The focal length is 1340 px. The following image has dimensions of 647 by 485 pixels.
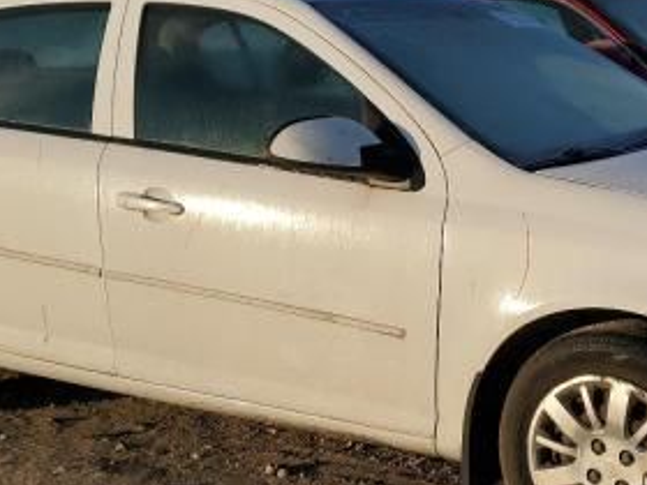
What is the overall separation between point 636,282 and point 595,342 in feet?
0.62

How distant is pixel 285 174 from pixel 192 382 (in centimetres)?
76

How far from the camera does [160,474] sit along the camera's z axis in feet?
14.4

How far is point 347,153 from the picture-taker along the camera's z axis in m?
3.70

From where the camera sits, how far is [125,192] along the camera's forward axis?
4235mm

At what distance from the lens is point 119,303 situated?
14.2 ft

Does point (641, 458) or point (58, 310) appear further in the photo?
point (58, 310)

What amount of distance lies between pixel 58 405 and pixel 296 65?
184cm

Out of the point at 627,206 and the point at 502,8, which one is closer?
the point at 627,206

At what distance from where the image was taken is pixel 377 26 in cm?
417

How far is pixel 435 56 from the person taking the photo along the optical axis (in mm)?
4134

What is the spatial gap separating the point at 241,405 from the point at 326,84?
101cm

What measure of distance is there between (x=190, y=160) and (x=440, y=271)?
0.96 meters

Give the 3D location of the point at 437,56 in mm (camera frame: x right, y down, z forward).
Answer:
(355, -576, 4137)

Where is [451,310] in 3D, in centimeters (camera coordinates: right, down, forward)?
(35, 18, 360)

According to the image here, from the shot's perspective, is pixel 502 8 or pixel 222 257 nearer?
pixel 222 257

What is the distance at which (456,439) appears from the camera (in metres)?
3.68

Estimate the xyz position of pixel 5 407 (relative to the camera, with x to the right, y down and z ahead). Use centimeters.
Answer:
(-120, 63, 517)

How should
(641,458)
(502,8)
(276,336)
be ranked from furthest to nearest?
(502,8) > (276,336) > (641,458)

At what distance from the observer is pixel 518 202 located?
139 inches

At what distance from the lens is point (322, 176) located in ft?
12.7

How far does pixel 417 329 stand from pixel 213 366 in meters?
0.77

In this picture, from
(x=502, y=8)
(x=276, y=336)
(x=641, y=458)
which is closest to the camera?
(x=641, y=458)
